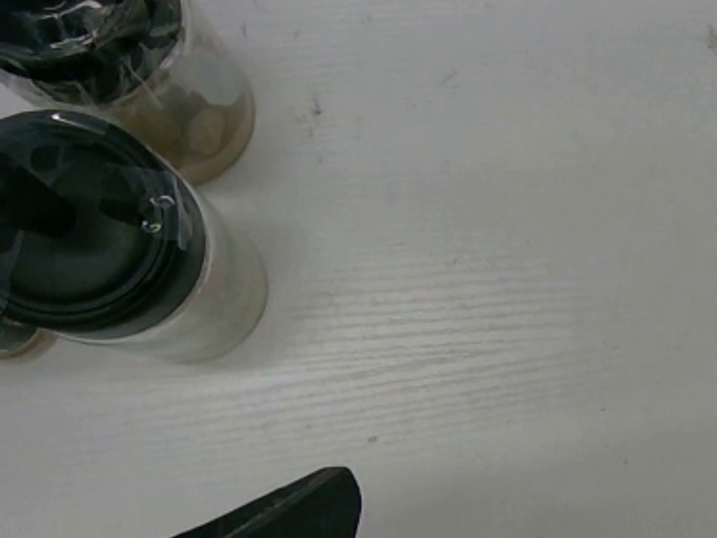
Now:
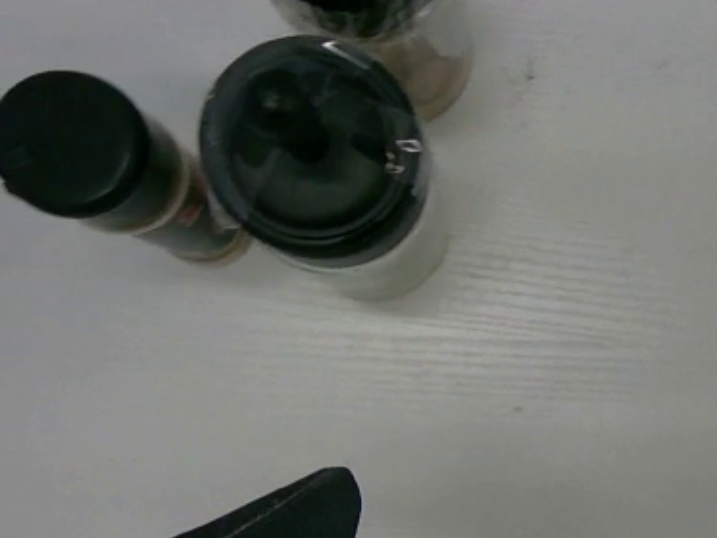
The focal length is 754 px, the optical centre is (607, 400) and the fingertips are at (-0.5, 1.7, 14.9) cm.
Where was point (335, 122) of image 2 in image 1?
[76, 191]
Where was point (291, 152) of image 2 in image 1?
[32, 231]
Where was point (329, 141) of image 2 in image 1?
[75, 211]
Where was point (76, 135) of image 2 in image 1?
out of view
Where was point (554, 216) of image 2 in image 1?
[370, 243]
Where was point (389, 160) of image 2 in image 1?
[145, 219]
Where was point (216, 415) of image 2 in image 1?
[59, 509]
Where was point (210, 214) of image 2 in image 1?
out of view
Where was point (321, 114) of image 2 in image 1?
[57, 186]
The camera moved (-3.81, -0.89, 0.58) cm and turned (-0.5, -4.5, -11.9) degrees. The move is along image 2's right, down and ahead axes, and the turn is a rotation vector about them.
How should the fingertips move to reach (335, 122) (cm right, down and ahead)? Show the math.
Match in image 1: (76, 191)
Lens distortion: small
Corrected for the turn = (76, 191) rotated by (0.5, 4.5, 11.9) degrees = (210, 99)
Parallax in x = 210 − 335 = -125 px
Pixels from centre = 210 − 607 = -397 px
Depth = (focal length × move right − pixels from centre × move ahead) ÷ parallax = (754 × (-3.81) − (-397) × 0.58) ÷ (-125) = (-2872.74 − (-230.26)) ÷ (-125) = -2642.48 ÷ (-125) = 21.1 cm
Right of the camera = (x − centre x) × depth ÷ focal length = (335 − 607) × 21.1 ÷ 754 = -7.6 cm
Down from the camera = (y − centre y) × depth ÷ focal length = (122 − 400) × 21.1 ÷ 754 = -7.8 cm
From the fingertips = (right, down, depth) − fingertips = (-7.6, -7.8, 21.1) − (-0.5, 1.7, 14.9) = (-7.1, -9.5, 6.2) cm
If I closed now, would that point be between the fingertips? no
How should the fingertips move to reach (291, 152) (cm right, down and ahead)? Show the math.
Match in image 1: (32, 231)
Lens distortion: small
Corrected for the turn = (32, 231) rotated by (0.5, 4.5, 11.9) degrees = (163, 130)
Parallax in x = 163 − 291 = -128 px
Pixels from centre = 163 − 607 = -444 px
Depth = (focal length × move right − pixels from centre × move ahead) ÷ parallax = (754 × (-3.81) − (-444) × 0.58) ÷ (-128) = (-2872.74 − (-257.52)) ÷ (-128) = -2615.22 ÷ (-128) = 20.4 cm
Right of the camera = (x − centre x) × depth ÷ focal length = (291 − 607) × 20.4 ÷ 754 = -8.5 cm
Down from the camera = (y − centre y) × depth ÷ focal length = (152 − 400) × 20.4 ÷ 754 = -6.7 cm
From the fingertips = (right, down, depth) − fingertips = (-8.5, -6.7, 20.4) − (-0.5, 1.7, 14.9) = (-8.0, -8.4, 5.5) cm
If I closed now, would that point be between the fingertips? no
